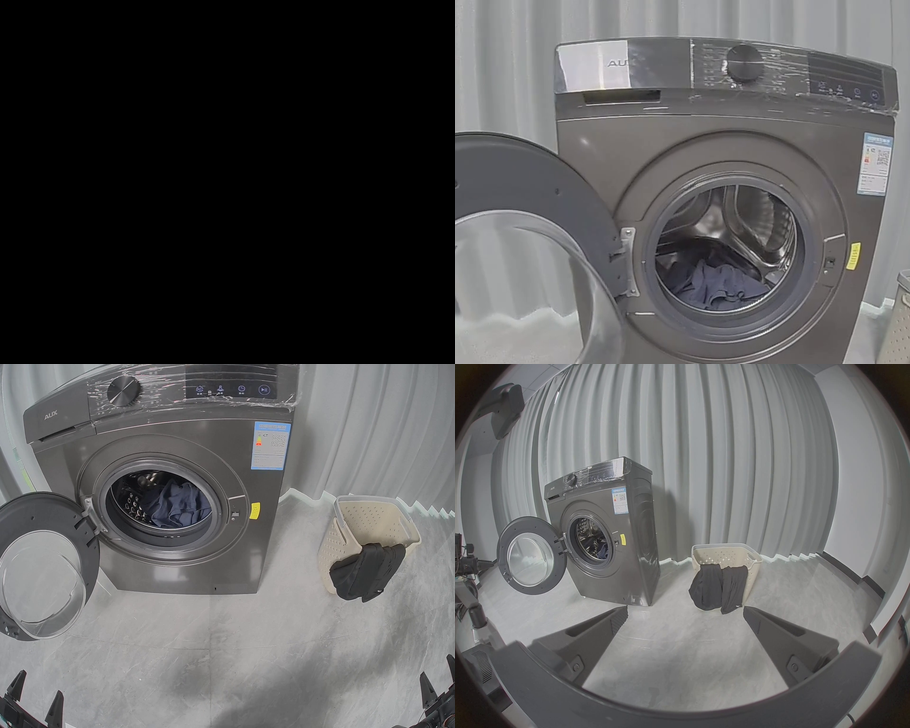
Q: For this image, determine the depth of the point at <573, 360>. Give it in m.
A: 0.381 m
Q: Which is closer to where the photo was taken from, the point at <799, 3> or the point at <726, 167>?
A: the point at <726, 167>
Q: camera to the point at <773, 167> distance pls
Give it in m.
A: 0.520 m
Q: From the camera, how far is the point at <501, 257> (m)?
A: 0.305 m
Q: In this picture, how far from the camera is the point at <588, 197> (m)?
A: 0.412 m
Q: What distance is there between the point at <588, 197> and the point at <773, 167> (m)?
A: 0.304 m
